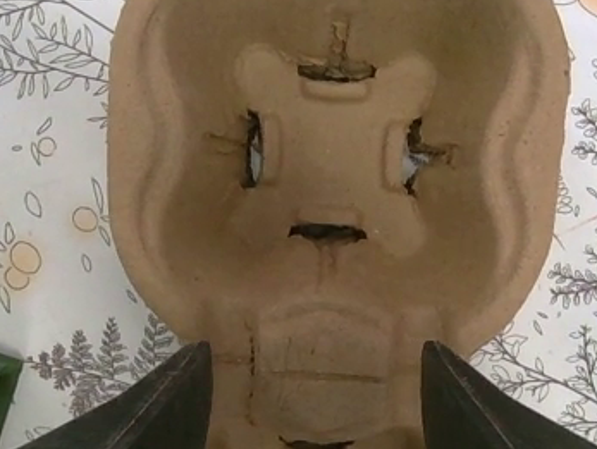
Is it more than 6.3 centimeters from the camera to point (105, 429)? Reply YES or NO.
YES
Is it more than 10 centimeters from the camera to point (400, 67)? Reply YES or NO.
YES
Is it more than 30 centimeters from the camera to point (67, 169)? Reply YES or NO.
NO
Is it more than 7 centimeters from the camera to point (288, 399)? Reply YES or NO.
YES
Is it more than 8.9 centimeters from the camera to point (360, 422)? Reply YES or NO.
YES
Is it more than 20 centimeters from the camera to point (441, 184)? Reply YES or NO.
NO
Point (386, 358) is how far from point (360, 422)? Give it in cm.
1.6 centimeters
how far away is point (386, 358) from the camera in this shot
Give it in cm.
15.2 centimeters
